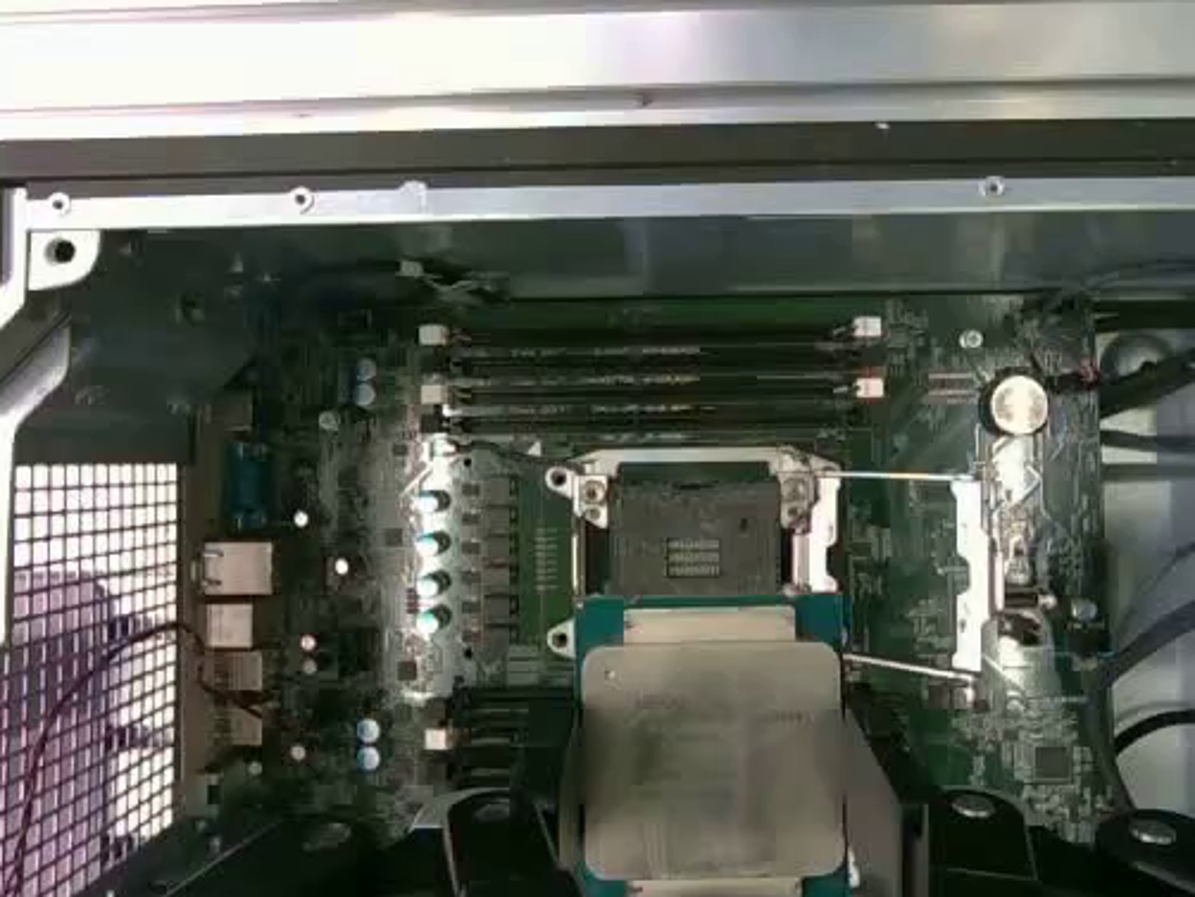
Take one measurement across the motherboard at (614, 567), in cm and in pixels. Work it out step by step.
Real size ≈ 29.9 cm
Endpoints: (205, 567), (1103, 567)
Size in pixels = 1103 - 205 = 898 px
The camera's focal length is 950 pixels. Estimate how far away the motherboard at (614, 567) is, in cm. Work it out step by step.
Distance = focal length × real size / size in pixels = 950 × 29.9 / 898 = 31.6 cm
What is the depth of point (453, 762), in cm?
31.6
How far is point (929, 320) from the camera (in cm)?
33.4
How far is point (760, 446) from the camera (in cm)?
33.0
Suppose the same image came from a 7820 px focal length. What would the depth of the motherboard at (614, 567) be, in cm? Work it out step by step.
Distance = focal length × real size / size in pixels = 7820 × 29.9 / 898 = 260.4 cm
